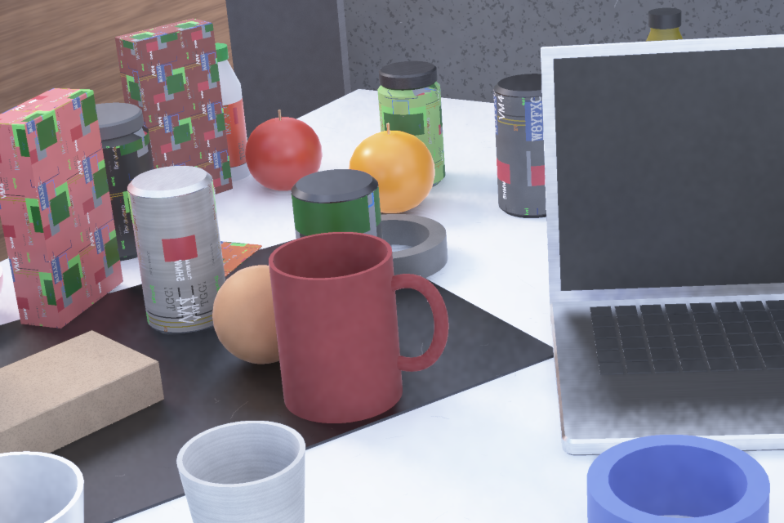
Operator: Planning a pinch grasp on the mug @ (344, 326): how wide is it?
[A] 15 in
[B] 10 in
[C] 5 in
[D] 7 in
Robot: C
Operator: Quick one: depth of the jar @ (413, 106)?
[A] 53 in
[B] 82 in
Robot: A
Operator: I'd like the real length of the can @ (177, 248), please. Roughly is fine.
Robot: 5 in
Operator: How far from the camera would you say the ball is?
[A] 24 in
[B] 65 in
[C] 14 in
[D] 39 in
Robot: D
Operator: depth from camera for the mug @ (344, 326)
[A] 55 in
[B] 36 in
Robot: B
